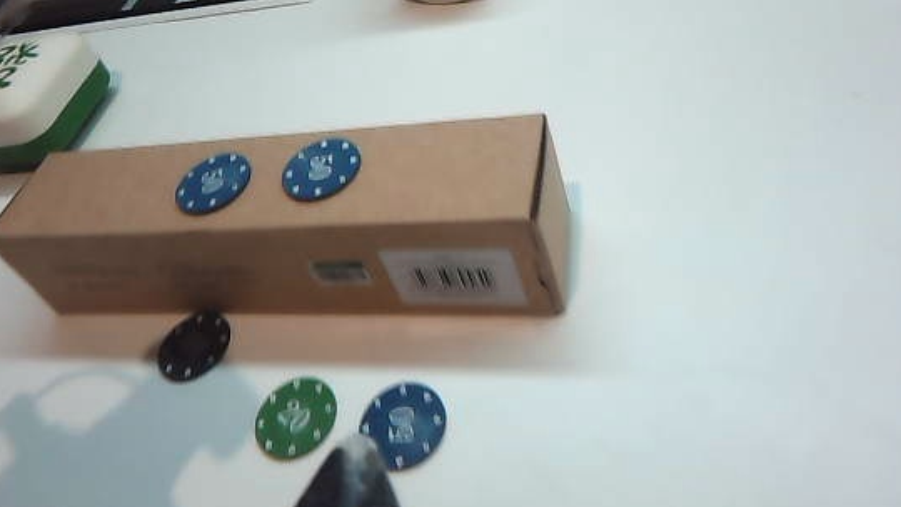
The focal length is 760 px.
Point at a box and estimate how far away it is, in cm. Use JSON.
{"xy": [451, 220], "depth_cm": 31.1}
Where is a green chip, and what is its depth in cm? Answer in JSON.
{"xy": [299, 412], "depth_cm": 34.7}
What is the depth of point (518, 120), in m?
0.342
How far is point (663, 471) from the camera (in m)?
0.285
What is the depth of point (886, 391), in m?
0.282
